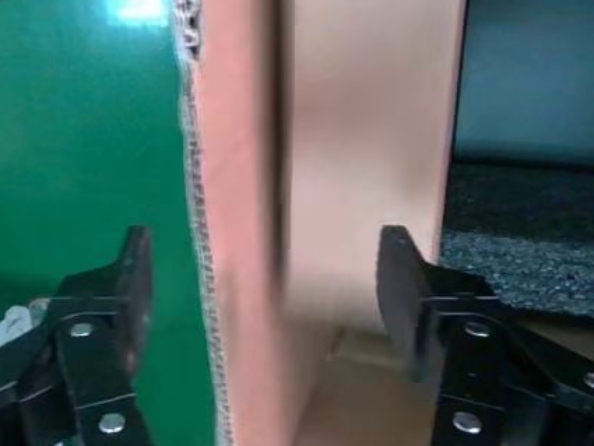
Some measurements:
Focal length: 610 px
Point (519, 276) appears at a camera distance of 32.4 cm.
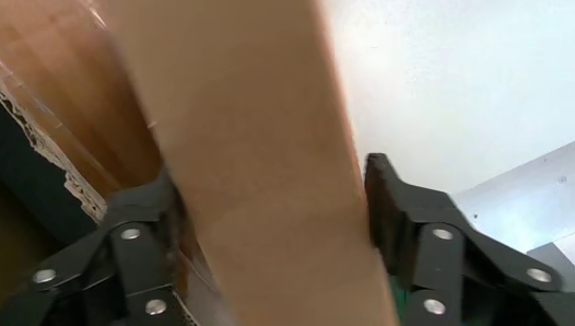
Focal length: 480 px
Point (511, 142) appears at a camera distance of 31.8 cm.
